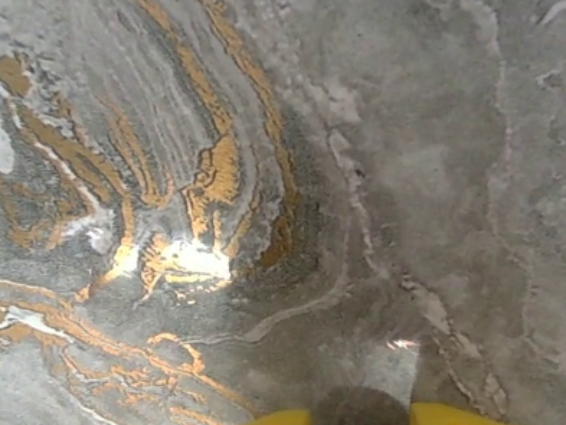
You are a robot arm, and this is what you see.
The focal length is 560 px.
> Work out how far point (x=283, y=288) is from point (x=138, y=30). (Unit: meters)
0.041 m
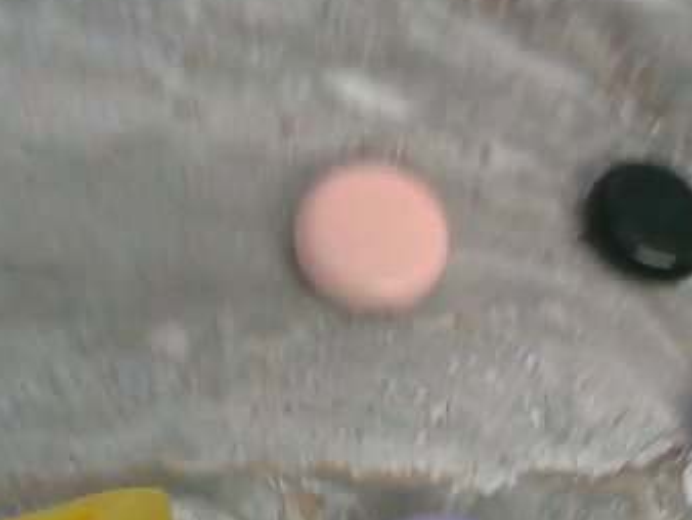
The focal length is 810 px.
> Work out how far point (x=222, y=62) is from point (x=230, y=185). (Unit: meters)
0.049 m
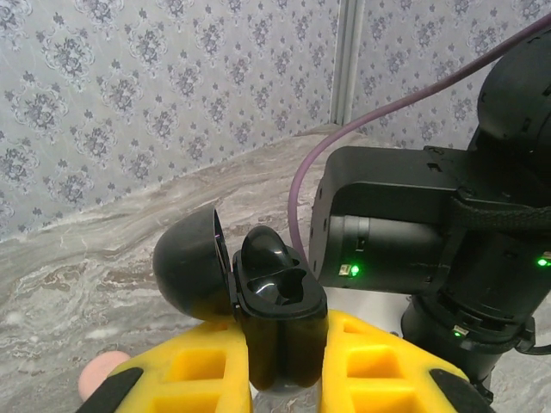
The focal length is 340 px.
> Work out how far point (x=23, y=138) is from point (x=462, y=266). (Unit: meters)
0.565 m
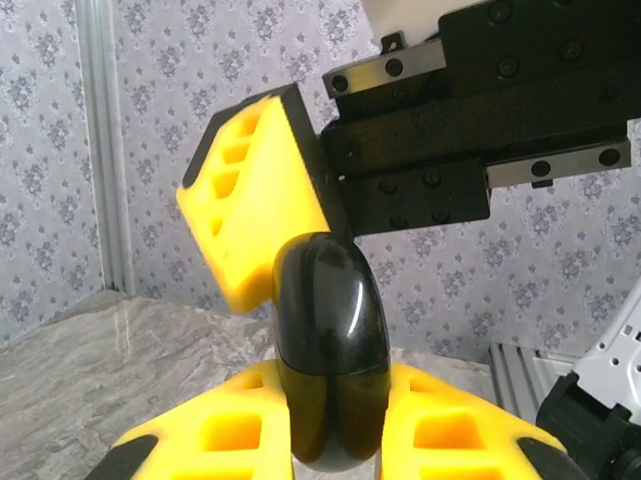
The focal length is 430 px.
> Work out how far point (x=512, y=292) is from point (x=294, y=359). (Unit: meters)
0.714 m
